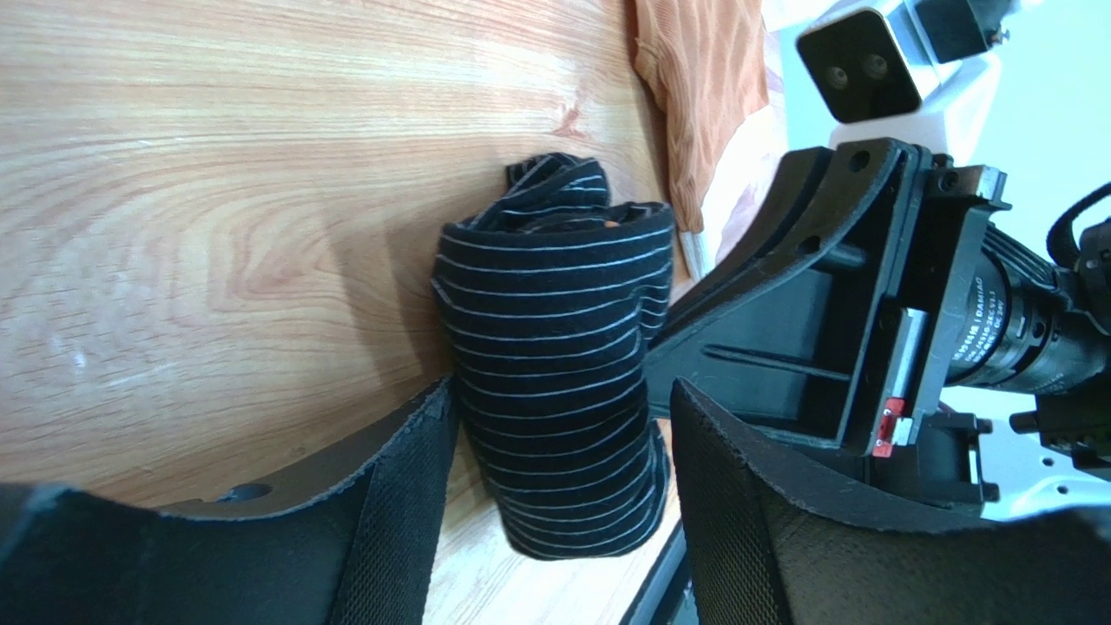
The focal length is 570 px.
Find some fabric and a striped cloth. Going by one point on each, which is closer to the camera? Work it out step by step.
Fabric: at (700, 36), depth ≈ 33.9 cm
Striped cloth: at (553, 266), depth ≈ 11.7 cm
Comparison: 11.7 < 33.9
Closer to the camera: striped cloth
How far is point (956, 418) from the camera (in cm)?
40.1
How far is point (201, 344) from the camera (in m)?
0.099
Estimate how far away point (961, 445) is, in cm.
39.6
